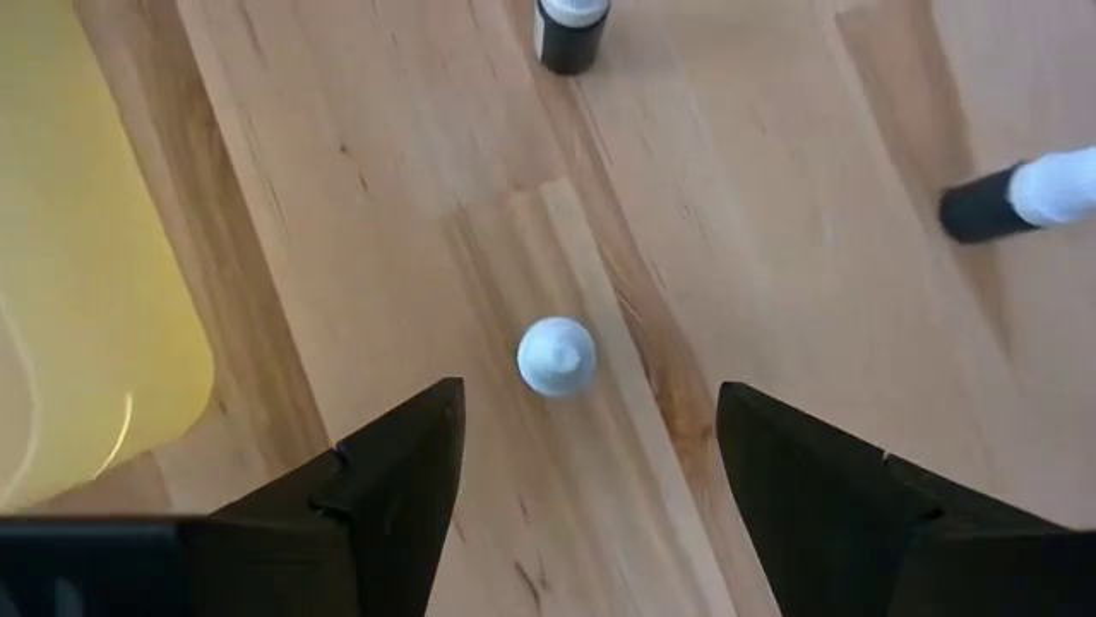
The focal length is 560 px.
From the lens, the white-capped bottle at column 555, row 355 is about 112 mm away.
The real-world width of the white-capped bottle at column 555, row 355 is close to 17 mm.
